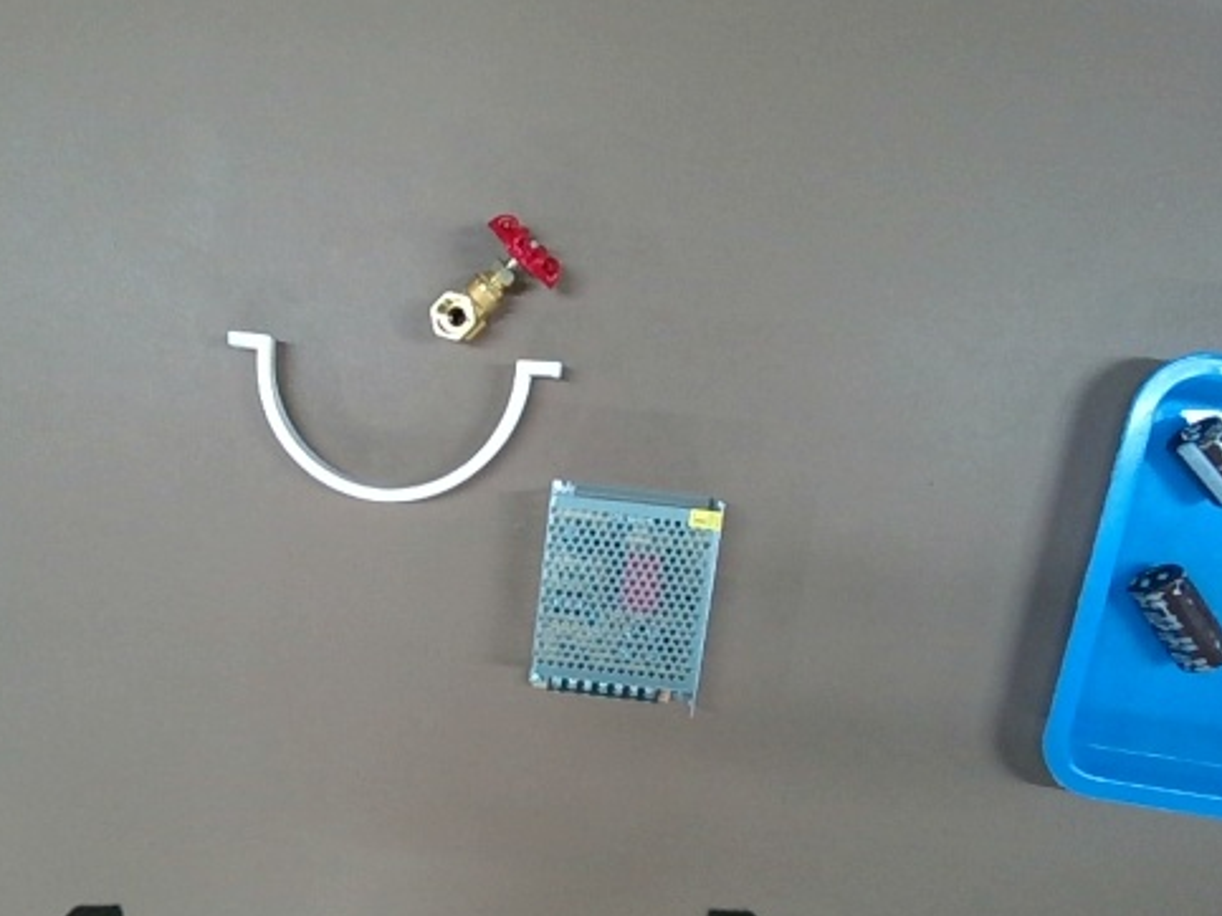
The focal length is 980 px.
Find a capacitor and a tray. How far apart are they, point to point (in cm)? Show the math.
Capacitor: at (1167, 595), depth ≈ 56.0 cm
Tray: at (1144, 732), depth ≈ 60.6 cm
Difference across the image ≈ 8.7 cm
Depth difference = 60.6 − 56.0 = 4.6 cm
Distance = √(difference across the image² + depth difference²) = √(8.7² + 4.6²) = 9.8 cm
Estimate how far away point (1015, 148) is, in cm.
55.3
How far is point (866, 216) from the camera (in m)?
0.56
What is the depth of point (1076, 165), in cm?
55.3
